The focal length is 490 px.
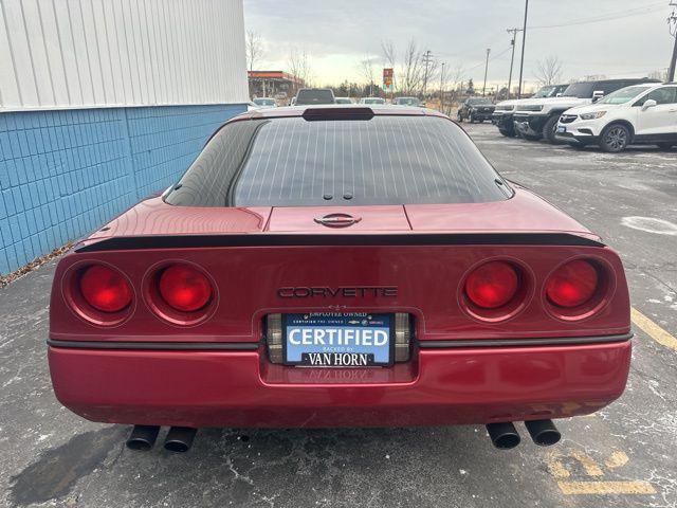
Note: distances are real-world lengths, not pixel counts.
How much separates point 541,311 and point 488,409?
41 centimetres

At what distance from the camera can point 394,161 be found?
7.60ft

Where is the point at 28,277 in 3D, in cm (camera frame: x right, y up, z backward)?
(-307, -24, -481)

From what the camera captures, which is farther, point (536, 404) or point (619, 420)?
point (619, 420)

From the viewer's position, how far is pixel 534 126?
1889cm

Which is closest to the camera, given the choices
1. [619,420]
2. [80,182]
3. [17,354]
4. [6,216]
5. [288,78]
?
[619,420]

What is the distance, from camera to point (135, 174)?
761 centimetres

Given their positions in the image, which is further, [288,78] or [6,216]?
[288,78]

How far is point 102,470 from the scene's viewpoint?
2.24 metres

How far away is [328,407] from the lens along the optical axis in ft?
5.80

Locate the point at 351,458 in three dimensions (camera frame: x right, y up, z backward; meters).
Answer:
(0.06, -0.97, -2.30)

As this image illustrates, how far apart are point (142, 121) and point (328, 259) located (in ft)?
24.0

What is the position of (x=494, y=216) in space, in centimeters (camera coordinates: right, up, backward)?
(60, 14, -187)

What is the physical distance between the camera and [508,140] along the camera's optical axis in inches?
821

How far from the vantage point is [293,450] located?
2.35 metres

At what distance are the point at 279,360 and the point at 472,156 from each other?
1.43 meters

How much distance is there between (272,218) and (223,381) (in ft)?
2.03

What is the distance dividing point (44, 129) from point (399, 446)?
201 inches

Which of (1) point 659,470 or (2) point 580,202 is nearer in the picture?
(1) point 659,470

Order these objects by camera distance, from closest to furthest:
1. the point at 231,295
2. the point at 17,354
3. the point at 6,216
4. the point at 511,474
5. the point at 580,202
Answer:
the point at 231,295, the point at 511,474, the point at 17,354, the point at 6,216, the point at 580,202

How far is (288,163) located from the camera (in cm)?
231

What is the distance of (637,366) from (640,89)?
14768mm

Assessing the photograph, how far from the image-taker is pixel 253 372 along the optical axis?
1727 millimetres
